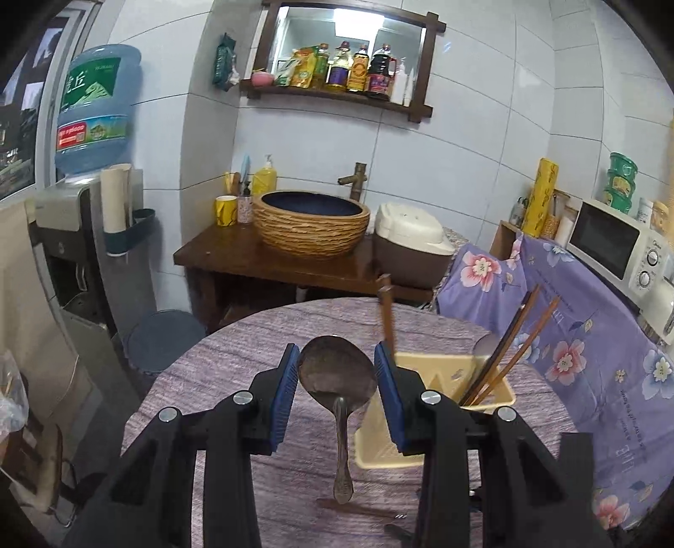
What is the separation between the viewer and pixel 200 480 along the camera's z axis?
0.205m

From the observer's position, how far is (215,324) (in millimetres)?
819

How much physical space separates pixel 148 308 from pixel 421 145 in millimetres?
1269

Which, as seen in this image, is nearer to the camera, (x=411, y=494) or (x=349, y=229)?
(x=411, y=494)

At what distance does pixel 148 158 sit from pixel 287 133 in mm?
559

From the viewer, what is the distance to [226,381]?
1.134ft

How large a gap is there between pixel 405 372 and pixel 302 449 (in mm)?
263

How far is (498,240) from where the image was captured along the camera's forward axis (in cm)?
110.1

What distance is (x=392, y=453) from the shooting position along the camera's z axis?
24.6cm

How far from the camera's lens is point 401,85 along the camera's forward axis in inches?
29.25

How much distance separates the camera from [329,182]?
3.361ft

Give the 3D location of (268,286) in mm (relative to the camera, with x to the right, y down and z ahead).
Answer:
(-283, 15, 1043)

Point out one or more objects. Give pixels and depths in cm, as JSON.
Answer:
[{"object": "table", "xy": [236, 367], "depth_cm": 37.6}, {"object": "chopsticks", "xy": [507, 341], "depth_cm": 24.1}, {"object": "spoon", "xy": [337, 375], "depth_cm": 12.1}, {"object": "utensil holder", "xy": [437, 373], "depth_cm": 26.2}]

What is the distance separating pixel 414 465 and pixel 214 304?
0.739m

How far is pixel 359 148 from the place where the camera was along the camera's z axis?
95.0 cm

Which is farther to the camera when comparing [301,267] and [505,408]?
[301,267]

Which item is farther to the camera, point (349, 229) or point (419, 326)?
point (349, 229)

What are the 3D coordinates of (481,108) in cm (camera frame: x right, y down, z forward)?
(64.2, -77.5, 82.0)
